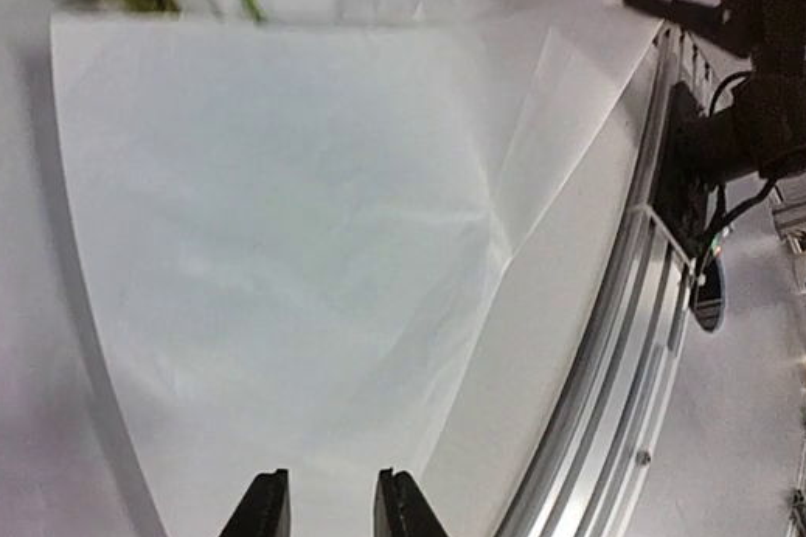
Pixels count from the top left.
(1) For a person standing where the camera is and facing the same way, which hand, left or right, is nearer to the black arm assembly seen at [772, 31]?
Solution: Right.
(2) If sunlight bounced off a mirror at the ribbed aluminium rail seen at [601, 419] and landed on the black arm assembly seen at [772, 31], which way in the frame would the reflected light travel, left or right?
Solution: Right.
